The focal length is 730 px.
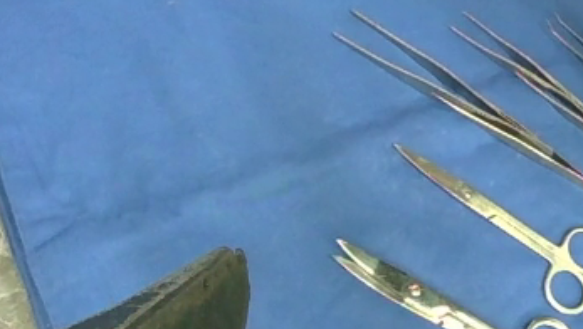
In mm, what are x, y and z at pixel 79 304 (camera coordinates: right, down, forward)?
(-88, 61, 341)

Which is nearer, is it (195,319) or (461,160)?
(195,319)

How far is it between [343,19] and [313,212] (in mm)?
115

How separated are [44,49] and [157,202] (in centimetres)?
9.2

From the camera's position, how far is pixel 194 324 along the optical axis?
0.402ft

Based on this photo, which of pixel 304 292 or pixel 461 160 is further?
pixel 461 160

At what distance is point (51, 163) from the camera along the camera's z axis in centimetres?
36.2

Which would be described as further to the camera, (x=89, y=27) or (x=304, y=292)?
(x=89, y=27)

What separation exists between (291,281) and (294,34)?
135 mm

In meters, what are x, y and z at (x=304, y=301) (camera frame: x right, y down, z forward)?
(0.007, 0.066, 0.355)

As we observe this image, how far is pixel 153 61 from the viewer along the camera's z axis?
0.387 metres

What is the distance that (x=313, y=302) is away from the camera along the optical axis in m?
0.355

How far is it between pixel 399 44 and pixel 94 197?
177mm

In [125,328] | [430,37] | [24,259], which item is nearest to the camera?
[125,328]

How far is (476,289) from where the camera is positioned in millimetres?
367

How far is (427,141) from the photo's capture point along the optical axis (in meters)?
0.392

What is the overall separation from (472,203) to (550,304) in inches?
2.69

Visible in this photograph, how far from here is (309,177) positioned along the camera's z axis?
37.6 centimetres

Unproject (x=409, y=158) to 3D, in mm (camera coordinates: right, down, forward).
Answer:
(63, -3, 386)

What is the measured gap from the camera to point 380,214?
0.375 m

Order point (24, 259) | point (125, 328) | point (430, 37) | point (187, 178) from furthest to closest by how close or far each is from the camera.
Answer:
point (430, 37)
point (187, 178)
point (24, 259)
point (125, 328)

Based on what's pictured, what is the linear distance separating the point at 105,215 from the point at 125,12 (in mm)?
107

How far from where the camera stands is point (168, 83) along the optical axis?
0.384 m
